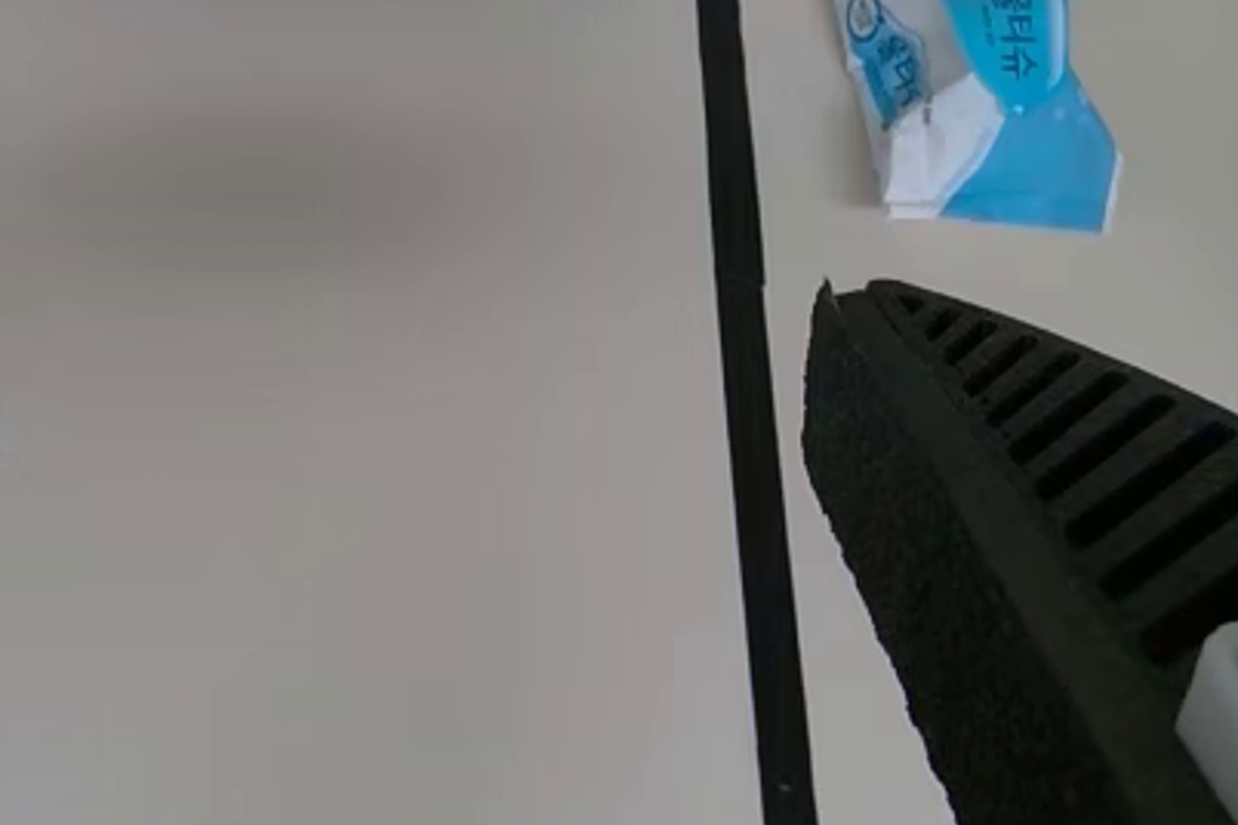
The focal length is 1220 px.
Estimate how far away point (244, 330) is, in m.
0.46
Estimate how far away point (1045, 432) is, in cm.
8.9
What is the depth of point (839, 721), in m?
0.41
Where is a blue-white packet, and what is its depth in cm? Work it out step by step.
Position in the image: (987, 133)
Edge pixels: (862, 107), (1068, 53)
Size in pixels = sqrt((1068 - 862)**2 + (107 - 53)**2) = 213 px
Real size ~ 7.9 cm
Depth = focal length * real size / size in pixels = 1220 * 7.9 / 213 = 45.2 cm
